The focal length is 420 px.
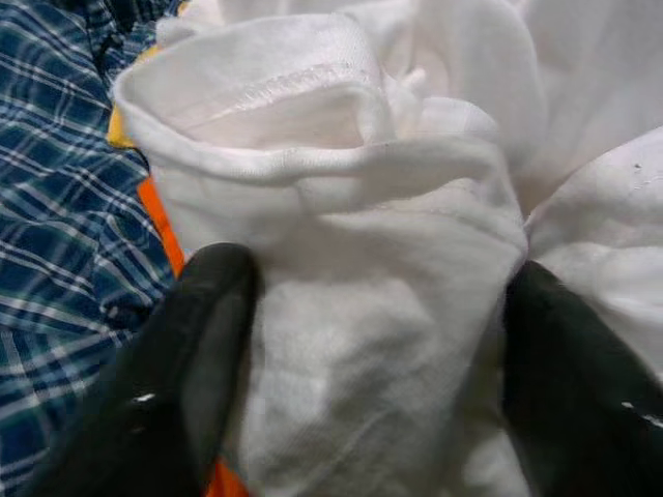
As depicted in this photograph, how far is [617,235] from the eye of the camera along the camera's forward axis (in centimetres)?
8.8

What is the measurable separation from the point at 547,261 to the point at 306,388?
0.063 m

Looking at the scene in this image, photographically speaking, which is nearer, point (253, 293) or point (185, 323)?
point (185, 323)

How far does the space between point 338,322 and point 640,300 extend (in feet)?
0.190

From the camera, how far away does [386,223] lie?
75 millimetres

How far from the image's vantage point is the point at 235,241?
0.298 ft

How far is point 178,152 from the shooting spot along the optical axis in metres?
0.088

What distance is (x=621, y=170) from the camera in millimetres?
88

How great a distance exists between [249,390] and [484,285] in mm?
50

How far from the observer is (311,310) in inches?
3.24

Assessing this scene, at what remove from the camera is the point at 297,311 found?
0.274 ft

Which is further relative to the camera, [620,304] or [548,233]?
[548,233]

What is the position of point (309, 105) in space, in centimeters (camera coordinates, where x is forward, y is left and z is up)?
(8.7, 0.6, 3.0)

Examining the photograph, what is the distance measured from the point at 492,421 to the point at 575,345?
0.026 m

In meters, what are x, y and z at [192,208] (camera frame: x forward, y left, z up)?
(0.092, 0.033, 0.009)

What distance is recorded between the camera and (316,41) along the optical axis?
8.8cm

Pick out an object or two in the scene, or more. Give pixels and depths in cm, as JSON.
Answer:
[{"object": "white garment", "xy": [373, 311], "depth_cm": 7.7}]
